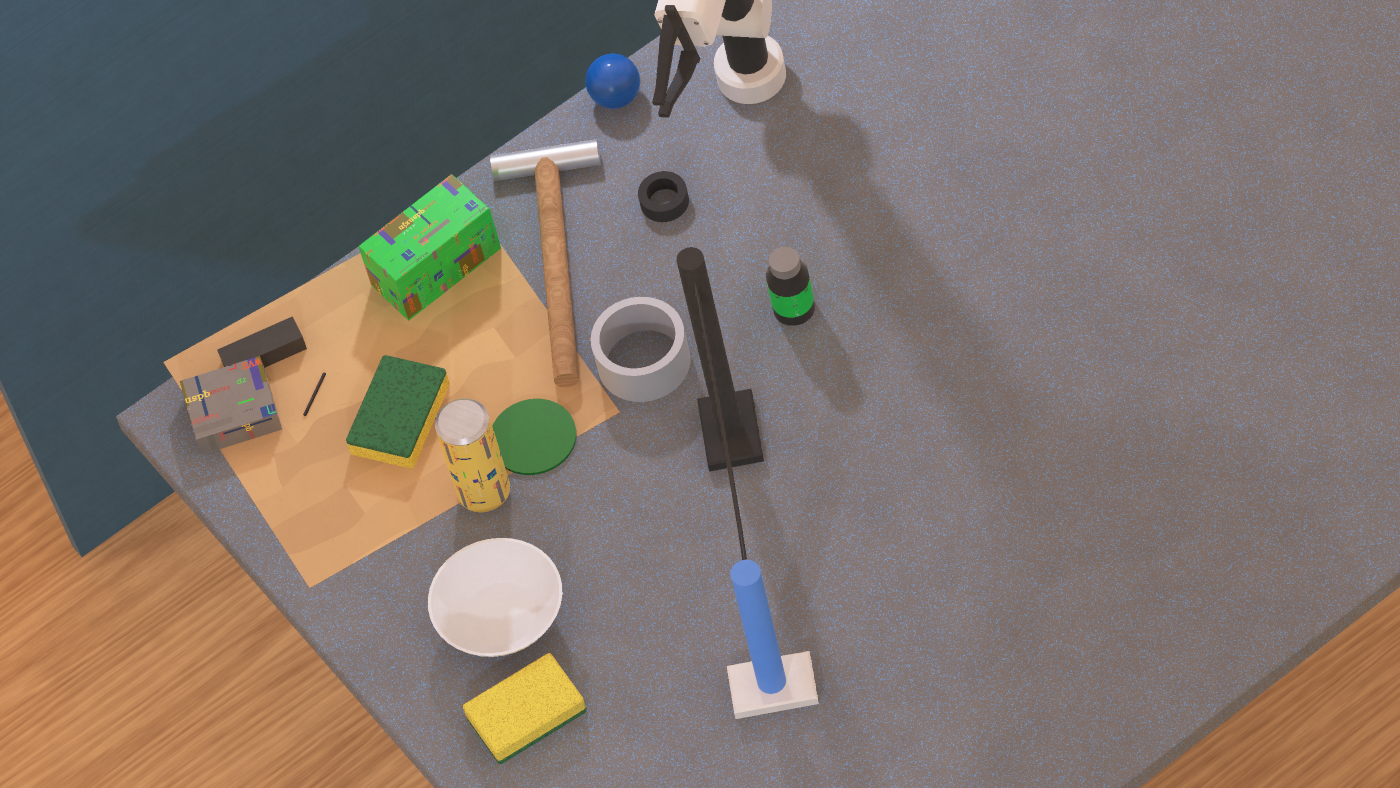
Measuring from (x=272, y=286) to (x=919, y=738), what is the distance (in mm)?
1279

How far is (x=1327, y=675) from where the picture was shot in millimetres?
5472

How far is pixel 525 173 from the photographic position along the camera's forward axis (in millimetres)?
5076

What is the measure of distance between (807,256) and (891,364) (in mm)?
159

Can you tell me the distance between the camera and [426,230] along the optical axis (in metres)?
4.981

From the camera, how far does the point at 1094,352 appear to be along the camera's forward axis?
4887 millimetres

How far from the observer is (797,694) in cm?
470.6

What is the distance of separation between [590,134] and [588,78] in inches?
2.32

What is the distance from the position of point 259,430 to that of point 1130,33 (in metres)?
0.979

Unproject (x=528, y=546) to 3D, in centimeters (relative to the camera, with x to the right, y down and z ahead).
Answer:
(-16.6, 14.8, 480.7)

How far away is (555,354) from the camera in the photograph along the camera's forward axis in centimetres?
494.1

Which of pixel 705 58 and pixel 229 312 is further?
pixel 229 312

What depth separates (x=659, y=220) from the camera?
5037 millimetres

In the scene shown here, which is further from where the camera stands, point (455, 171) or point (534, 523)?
point (455, 171)

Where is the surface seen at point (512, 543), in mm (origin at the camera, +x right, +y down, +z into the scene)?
(-182, 145, 4814)

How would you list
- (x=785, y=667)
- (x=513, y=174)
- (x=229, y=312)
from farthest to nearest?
(x=229, y=312), (x=513, y=174), (x=785, y=667)

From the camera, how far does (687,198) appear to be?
5.040m
